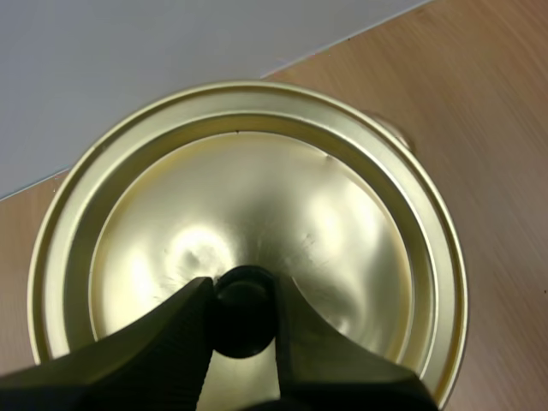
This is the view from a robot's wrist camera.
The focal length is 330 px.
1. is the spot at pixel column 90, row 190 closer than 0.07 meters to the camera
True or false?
False.
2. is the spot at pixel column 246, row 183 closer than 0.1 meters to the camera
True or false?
False.
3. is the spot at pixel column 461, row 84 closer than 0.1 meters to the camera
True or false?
False.
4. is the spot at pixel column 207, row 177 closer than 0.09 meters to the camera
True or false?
False.
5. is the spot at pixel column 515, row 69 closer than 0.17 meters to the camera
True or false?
False.
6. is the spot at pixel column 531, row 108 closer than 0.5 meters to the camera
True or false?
True.
